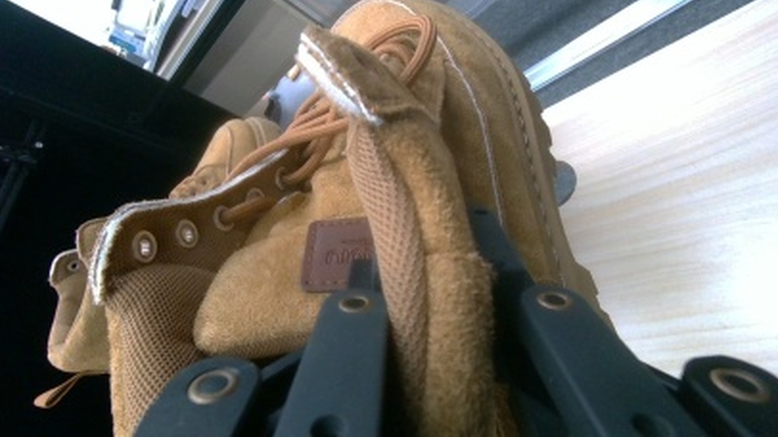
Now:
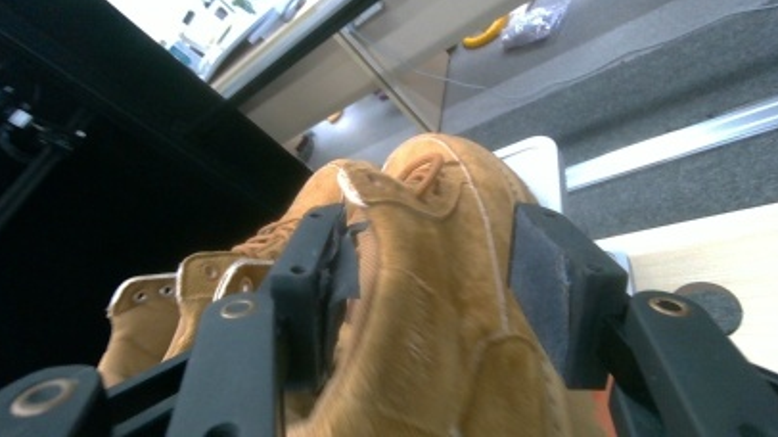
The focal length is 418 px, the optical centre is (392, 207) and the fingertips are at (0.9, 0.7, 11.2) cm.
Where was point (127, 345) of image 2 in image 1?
[71, 304]
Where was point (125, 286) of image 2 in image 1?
[57, 260]
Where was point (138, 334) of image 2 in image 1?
[77, 294]
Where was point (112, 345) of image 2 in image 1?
[60, 305]
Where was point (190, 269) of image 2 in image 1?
[85, 234]
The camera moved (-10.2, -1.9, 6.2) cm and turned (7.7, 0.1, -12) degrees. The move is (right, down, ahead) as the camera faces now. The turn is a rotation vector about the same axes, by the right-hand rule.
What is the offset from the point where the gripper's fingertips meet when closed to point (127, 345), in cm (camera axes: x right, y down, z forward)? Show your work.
Match in image 1: (71, 304)
Lens distortion: small
With the camera's turn undone = (71, 304) rotated by (-7.7, -0.1, 12) degrees = (41, 293)
Shift in x = 41 - 127 = -86 px
Pixels from centre = 41 - 392 = -351 px
Depth = (focal length * move right - pixels from centre * move ahead) / shift = (418 * (-10.2) - (-351) * 6.2) / (-86) = (-4263.6 - (-2176.2)) / (-86) = -2087.4 / (-86) = 24.3 cm
Right of the camera: about -15.6 cm
Down from the camera: about 8.1 cm
From the fingertips = (right, down, depth) - fingertips = (-15.6, 8.1, 24.3) - (0.9, 0.7, 11.2) = (-16.5, 7.4, 13.1) cm
If I closed now, would that point be between the fingertips? no
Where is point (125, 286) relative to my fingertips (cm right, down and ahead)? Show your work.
Match in image 1: (57, 260)
Lens distortion: small
With the camera's turn undone = (57, 260) rotated by (-7.7, -0.1, 12) degrees = (41, 245)
Shift in x = 41 - 125 = -84 px
Pixels from centre = 41 - 392 = -351 px
Depth = (focal length * move right - pixels from centre * move ahead) / shift = (418 * (-10.2) - (-351) * 6.2) / (-84) = (-4263.6 - (-2176.2)) / (-84) = -2087.4 / (-84) = 24.9 cm
Right of the camera: about -16.1 cm
Down from the camera: about 4.8 cm
From the fingertips = (right, down, depth) - fingertips = (-16.1, 4.8, 24.9) - (0.9, 0.7, 11.2) = (-17.0, 4.1, 13.7) cm
If I closed now, would that point be between the fingertips? no
